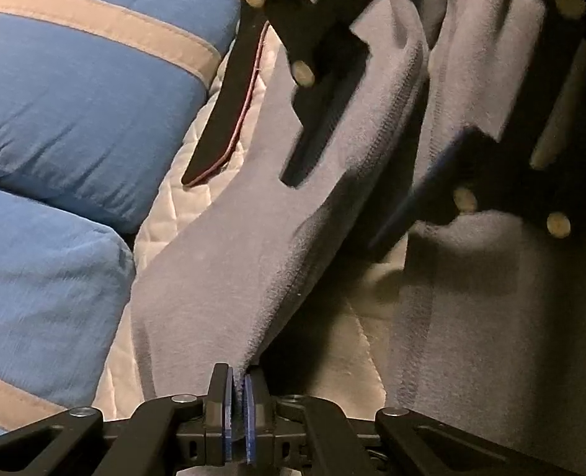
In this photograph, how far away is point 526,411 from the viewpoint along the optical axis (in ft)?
0.313

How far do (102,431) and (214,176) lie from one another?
28.4cm

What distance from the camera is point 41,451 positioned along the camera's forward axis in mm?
71

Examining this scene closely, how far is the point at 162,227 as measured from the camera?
38.3cm

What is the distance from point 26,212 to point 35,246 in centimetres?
3.6

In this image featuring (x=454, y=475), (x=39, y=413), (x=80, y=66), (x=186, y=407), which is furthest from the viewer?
(x=80, y=66)

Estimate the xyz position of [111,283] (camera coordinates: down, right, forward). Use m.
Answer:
(0.040, -0.162, 0.390)

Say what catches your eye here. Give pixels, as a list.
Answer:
- pale quilted bed cover (168, 224)
- grey garment (268, 238)

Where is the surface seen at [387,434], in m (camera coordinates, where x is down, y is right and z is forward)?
(0.038, 0.019, 0.084)

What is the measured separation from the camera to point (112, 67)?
406 millimetres

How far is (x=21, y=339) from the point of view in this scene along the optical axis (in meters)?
0.333

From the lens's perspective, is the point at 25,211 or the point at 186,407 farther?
the point at 25,211

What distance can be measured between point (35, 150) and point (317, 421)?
1.306 feet

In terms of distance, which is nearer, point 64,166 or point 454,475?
point 454,475

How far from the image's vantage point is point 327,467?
6.9 cm

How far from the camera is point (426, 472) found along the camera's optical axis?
0.220 feet

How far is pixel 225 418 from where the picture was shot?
102mm

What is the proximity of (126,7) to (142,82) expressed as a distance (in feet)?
0.299
